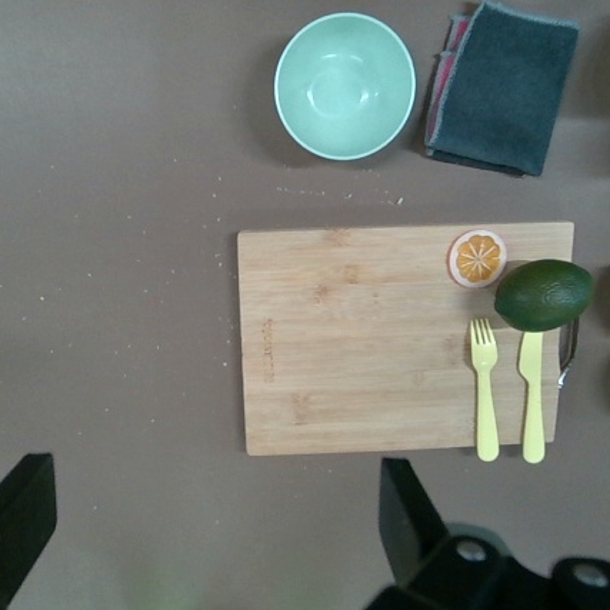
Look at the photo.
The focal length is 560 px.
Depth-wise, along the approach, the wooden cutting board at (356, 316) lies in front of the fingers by 385 mm.
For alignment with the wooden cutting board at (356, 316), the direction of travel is right.
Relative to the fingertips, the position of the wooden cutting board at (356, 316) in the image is higher.
